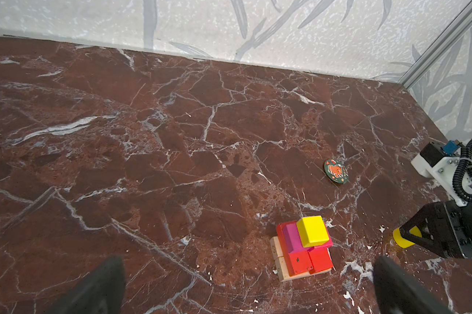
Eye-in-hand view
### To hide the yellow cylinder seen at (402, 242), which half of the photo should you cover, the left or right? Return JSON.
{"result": "right"}

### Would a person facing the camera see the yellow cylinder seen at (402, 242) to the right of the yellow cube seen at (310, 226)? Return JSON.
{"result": "no"}

